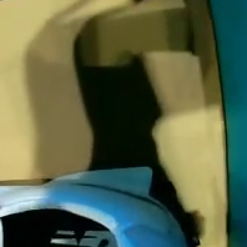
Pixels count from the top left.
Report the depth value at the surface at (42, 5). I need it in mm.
approx. 219mm
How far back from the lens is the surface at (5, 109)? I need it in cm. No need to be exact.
approx. 21cm
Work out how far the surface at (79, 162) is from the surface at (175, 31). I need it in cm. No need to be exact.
approx. 13cm
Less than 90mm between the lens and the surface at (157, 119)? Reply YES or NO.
NO
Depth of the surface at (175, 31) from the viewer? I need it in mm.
approx. 213mm
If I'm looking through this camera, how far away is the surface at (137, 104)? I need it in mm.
approx. 206mm
